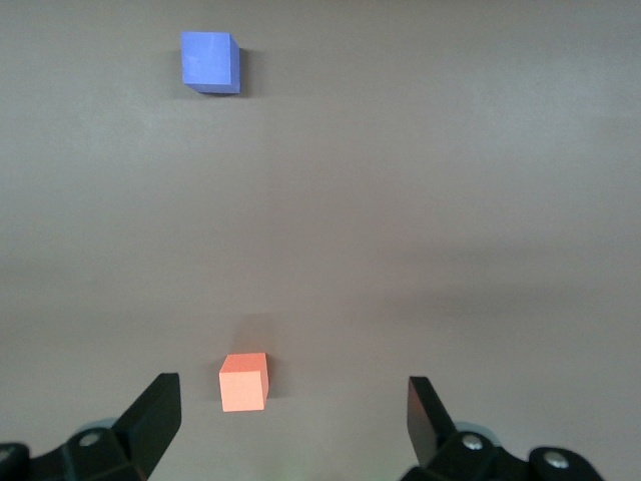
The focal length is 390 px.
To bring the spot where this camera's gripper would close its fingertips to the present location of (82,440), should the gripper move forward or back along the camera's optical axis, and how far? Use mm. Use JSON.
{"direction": "back", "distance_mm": 57}

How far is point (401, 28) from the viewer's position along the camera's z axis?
52.8cm

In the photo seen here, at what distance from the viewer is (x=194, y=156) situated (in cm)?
55.3

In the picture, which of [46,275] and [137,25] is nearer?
[137,25]

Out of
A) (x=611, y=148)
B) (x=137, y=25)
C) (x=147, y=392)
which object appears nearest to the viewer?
(x=147, y=392)

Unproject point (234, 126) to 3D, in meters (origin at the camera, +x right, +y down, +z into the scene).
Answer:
(-0.125, -0.163, 0.547)

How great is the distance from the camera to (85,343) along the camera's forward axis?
0.602m

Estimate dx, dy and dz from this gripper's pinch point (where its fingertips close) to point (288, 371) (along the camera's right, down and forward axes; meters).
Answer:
(-0.044, 0.147, 0.456)

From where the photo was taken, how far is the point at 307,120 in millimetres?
548

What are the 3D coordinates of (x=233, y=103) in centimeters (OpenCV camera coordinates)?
(-12.5, -19.4, 54.1)

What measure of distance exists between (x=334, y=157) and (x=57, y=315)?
1.596 ft

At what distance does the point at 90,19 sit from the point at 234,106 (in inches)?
8.64

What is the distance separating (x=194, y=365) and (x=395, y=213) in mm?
393

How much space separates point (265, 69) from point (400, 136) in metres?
0.210

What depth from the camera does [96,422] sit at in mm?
627

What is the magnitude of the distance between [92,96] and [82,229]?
0.626 feet

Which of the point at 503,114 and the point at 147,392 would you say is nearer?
the point at 147,392

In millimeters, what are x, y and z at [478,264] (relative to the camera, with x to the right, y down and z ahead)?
(238, 34, 594)

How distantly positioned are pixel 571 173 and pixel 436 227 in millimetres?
215

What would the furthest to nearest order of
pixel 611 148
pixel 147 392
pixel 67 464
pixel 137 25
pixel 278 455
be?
1. pixel 278 455
2. pixel 611 148
3. pixel 137 25
4. pixel 147 392
5. pixel 67 464

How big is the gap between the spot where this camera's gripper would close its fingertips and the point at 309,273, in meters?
0.426

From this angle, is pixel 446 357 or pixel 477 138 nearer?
pixel 477 138

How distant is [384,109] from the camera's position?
54.8 centimetres

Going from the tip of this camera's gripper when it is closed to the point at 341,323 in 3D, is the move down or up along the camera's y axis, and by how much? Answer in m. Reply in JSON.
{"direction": "down", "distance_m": 0.067}

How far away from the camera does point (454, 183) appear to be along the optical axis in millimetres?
570

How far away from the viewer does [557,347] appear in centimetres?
62.3

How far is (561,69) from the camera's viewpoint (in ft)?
1.781
